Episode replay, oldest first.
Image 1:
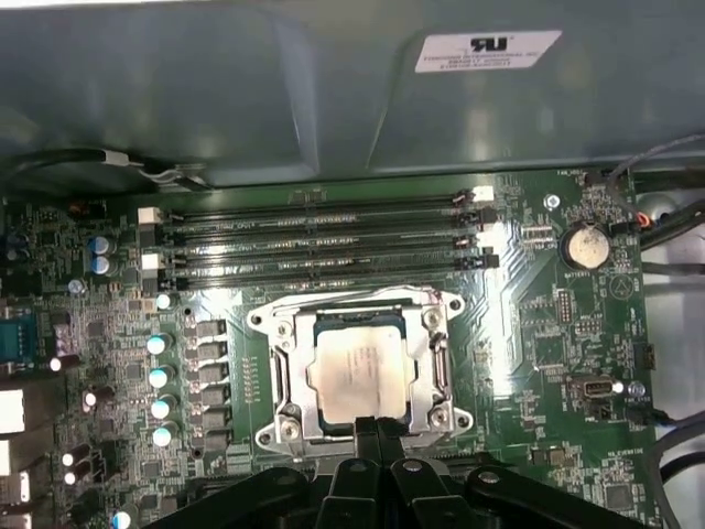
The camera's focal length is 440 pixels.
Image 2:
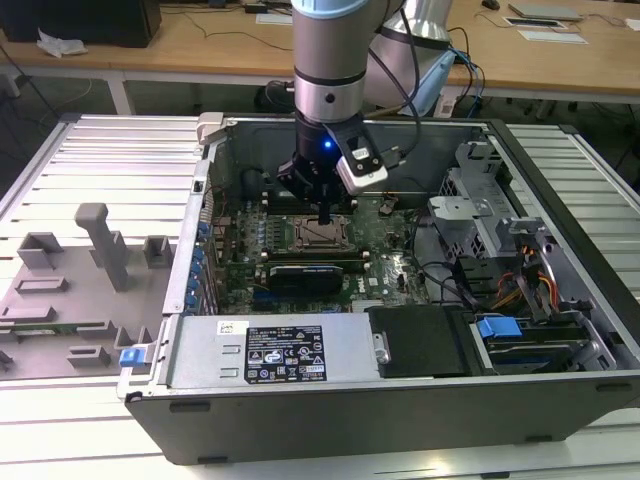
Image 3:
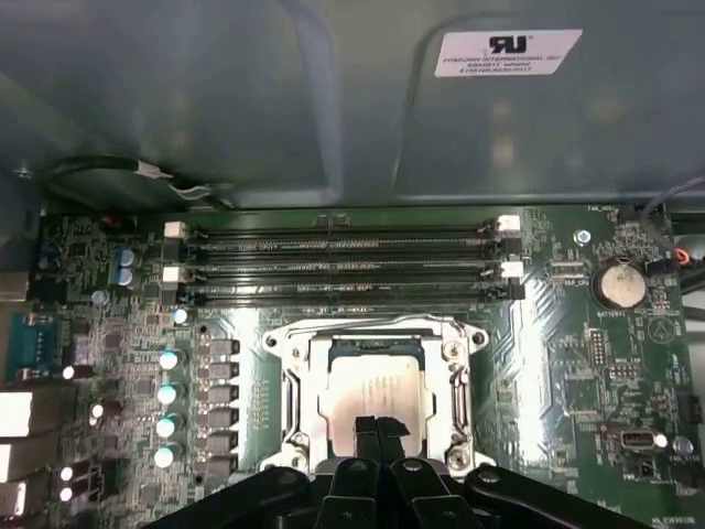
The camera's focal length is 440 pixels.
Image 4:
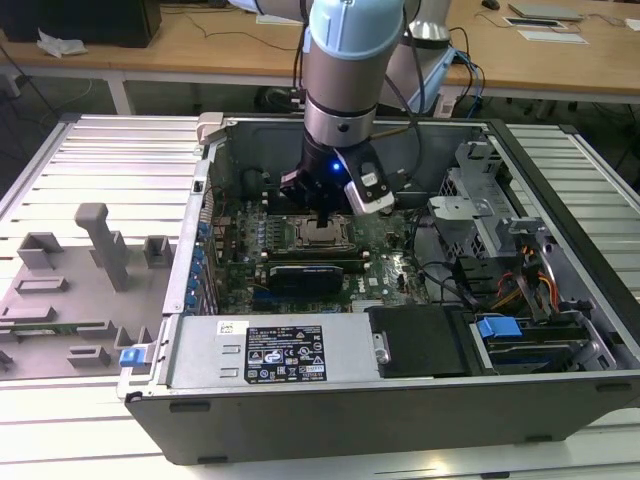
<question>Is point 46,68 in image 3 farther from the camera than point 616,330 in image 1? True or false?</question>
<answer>False.</answer>
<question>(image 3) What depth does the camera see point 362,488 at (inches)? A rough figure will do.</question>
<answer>4 in.</answer>
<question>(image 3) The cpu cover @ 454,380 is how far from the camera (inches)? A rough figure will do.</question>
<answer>7 in.</answer>
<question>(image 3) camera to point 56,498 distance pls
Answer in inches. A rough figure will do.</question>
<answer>8 in.</answer>
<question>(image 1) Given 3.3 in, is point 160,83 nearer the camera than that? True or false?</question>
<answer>False.</answer>
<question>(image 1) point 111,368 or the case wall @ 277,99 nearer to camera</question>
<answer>The case wall @ 277,99.</answer>
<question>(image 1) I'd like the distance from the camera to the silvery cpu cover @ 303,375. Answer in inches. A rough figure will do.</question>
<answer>8 in.</answer>
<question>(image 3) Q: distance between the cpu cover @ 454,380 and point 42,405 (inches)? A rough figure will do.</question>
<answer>7 in.</answer>
